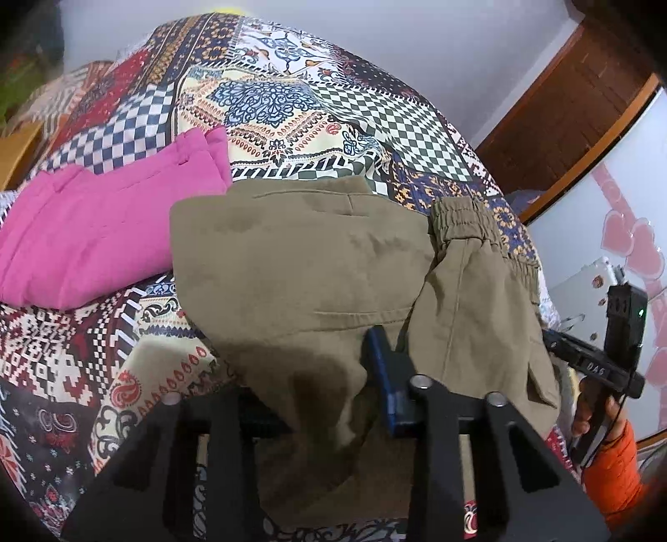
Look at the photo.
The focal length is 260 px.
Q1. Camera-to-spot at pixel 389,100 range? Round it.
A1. around 37 centimeters

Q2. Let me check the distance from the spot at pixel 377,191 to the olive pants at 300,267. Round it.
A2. around 13 centimeters

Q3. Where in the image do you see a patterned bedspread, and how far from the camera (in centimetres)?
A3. 292,104, 22 centimeters

